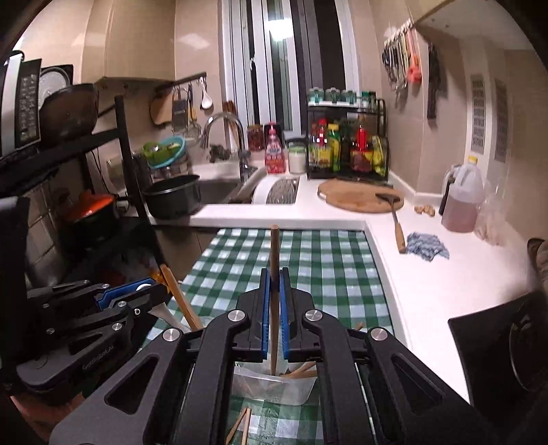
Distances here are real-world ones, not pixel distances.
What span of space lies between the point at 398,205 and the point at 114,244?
3.338ft

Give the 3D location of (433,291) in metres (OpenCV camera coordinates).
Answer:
(0.324, 0.138, 0.319)

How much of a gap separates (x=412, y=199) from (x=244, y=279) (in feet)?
2.12

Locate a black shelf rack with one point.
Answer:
(75, 152)

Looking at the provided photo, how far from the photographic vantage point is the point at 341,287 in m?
0.44

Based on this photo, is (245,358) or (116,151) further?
(116,151)

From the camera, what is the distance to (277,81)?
3.330ft

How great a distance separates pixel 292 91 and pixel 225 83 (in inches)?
15.93

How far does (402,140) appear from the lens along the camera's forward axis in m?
0.70

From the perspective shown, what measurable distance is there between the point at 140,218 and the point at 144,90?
90.0 centimetres

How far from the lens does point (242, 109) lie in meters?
1.15

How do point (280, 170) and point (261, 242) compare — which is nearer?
point (261, 242)

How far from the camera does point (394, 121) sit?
0.75 meters

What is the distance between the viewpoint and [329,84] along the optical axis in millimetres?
966

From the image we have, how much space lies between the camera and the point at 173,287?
0.642 ft

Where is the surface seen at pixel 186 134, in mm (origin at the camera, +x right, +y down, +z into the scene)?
(-536, -554, 1135)

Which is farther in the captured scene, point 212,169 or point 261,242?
point 212,169

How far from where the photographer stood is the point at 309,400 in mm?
231
